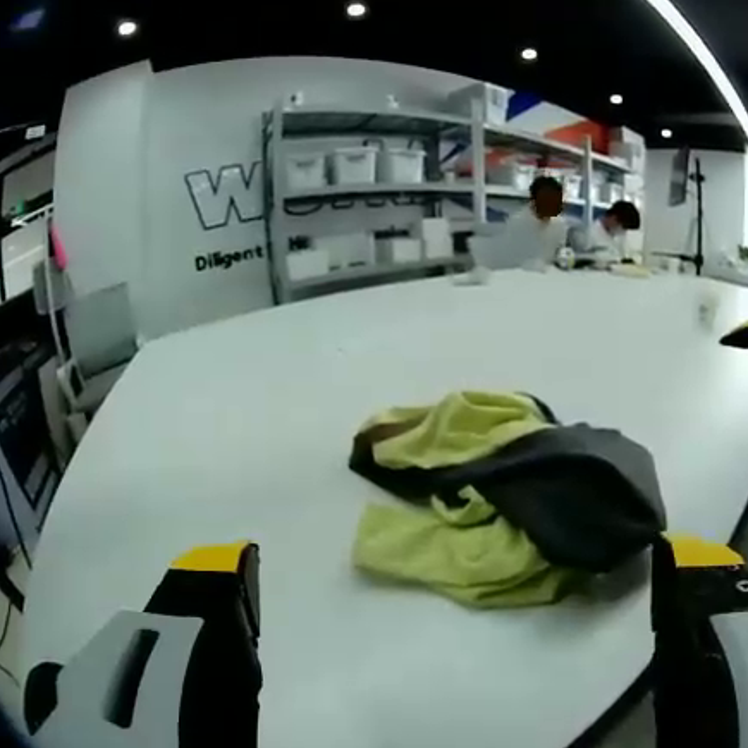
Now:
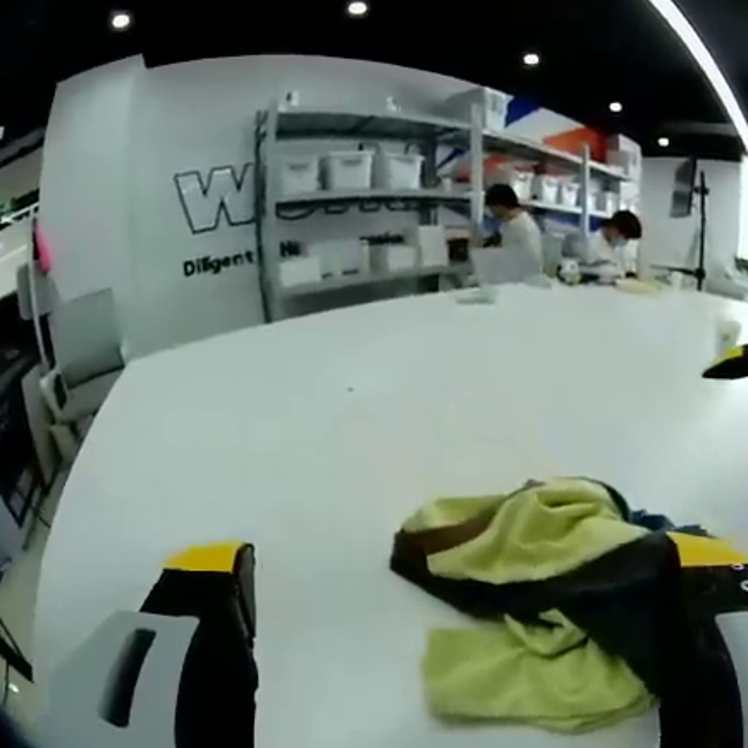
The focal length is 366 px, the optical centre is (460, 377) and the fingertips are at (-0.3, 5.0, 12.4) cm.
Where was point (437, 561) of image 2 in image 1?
[381, 450]
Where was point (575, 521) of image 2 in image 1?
[500, 422]
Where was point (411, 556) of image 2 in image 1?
[364, 454]
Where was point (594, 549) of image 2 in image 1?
[507, 437]
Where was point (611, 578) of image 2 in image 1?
[518, 458]
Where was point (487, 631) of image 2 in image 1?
[415, 510]
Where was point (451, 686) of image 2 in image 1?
[372, 547]
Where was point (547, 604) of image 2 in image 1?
[464, 482]
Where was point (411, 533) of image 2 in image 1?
[364, 433]
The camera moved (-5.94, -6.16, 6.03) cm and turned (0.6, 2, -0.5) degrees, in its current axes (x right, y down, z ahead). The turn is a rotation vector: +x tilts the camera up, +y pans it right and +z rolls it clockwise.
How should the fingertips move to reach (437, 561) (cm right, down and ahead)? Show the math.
Same point in image 1: (381, 450)
Lens distortion: too large to triangulate
Depth by eye ~ 22.1 cm
Right of the camera ~ -1.5 cm
Down from the camera ~ 12.2 cm
Offset = (right, down, depth) - fingertips = (-1.5, 12.2, 22.1) - (-0.3, 5.0, 12.4) = (-1.2, 7.2, 9.7) cm
Would the fingertips close on that exact spot? no
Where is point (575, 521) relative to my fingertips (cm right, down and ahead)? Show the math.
Same point in image 1: (500, 422)
Lens distortion: too large to triangulate
Depth by eye ~ 23.4 cm
Right of the camera ~ 8.0 cm
Down from the camera ~ 10.1 cm
Offset = (right, down, depth) - fingertips = (8.0, 10.1, 23.4) - (-0.3, 5.0, 12.4) = (8.3, 5.1, 11.0) cm
Would the fingertips close on that exact spot? no
